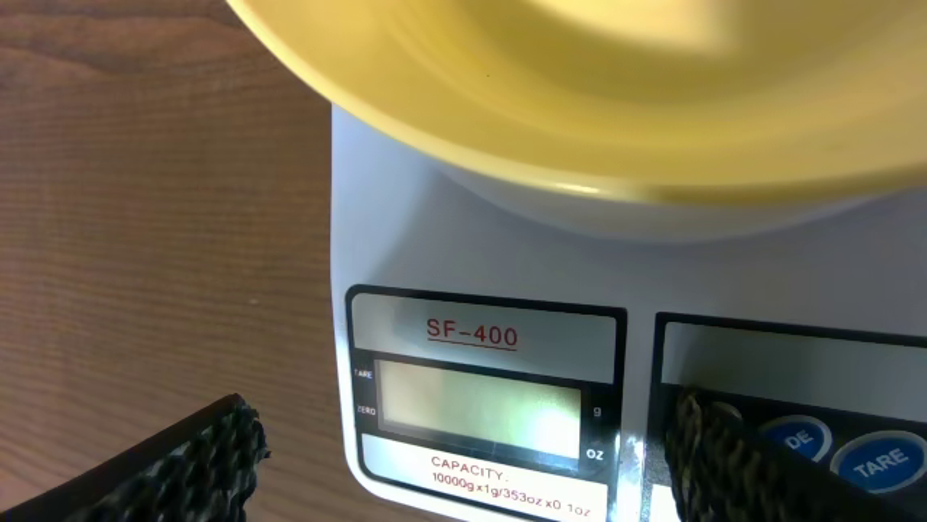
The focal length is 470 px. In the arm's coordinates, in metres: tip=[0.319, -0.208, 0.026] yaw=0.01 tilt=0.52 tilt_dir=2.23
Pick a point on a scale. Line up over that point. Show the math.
Scale: at (529, 332)
Spot straight below the gripper: (486, 402)
Gap right in the image ≈ 0.010 m
Gap up in the image ≈ 0.017 m
Image right, in the arm's axes = (cos(yaw), sin(yaw)) = (cos(0.01), sin(0.01)) = (1.000, 0.010)
Image up, in the arm's axes = (-sin(yaw), cos(yaw)) = (-0.010, 1.000)
Move = gap right × image right + gap up × image up = 0.010 × (1.000, 0.010) + 0.017 × (-0.010, 1.000) = (0.010, 0.017) m
Goal = tip + move = (0.319, -0.208) + (0.010, 0.017) = (0.329, -0.191) m
Length of the move = √(0.010² + 0.017²) = 0.01972 m
Lined up before the move (within 0.02 m)? 0.01972 < 0.02, so yes
